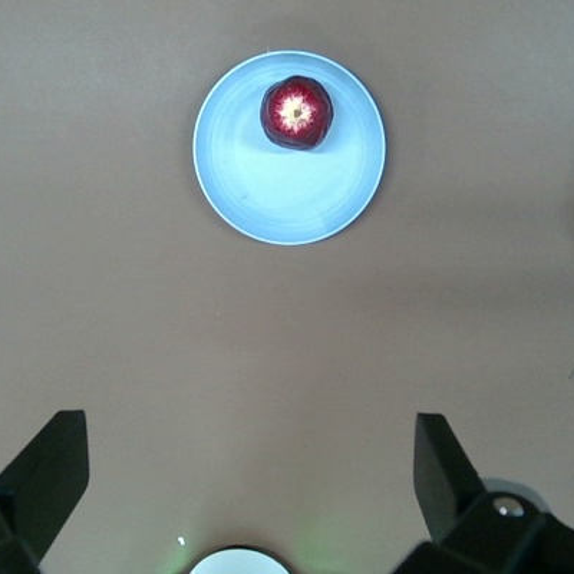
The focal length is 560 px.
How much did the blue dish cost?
I can't tell its price from the photo.

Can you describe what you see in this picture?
A dark red apple sits on a light blue plate on a plain greyish-brown surface, with your black gripper fingers at the lower left and right and part of a round white object at the bottom edge.

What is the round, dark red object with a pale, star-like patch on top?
It looks like an apple.

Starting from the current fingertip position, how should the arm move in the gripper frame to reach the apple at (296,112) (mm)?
19 mm to the right, 144 mm up and 359 mm forward

